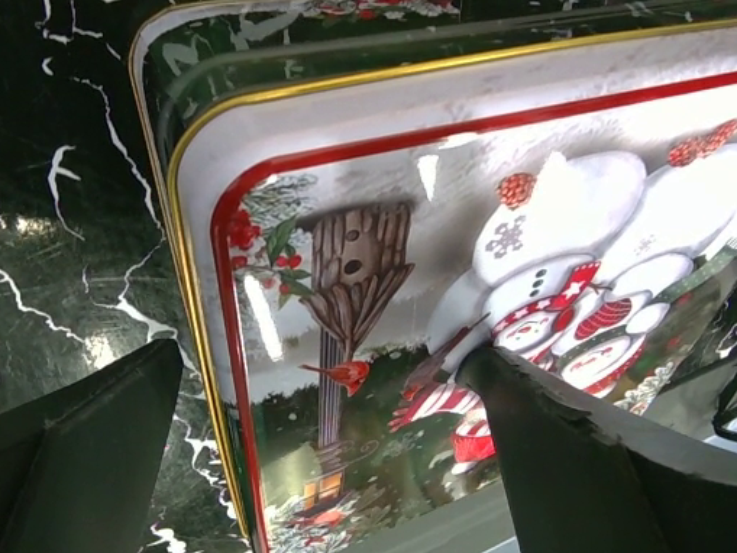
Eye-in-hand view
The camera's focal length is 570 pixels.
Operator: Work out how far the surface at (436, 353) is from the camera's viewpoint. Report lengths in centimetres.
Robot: 13.7 cm
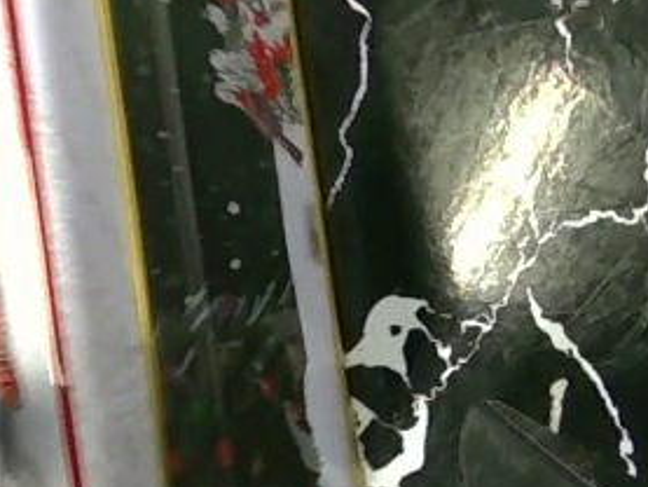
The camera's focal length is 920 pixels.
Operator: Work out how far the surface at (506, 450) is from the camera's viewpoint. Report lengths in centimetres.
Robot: 12.6 cm
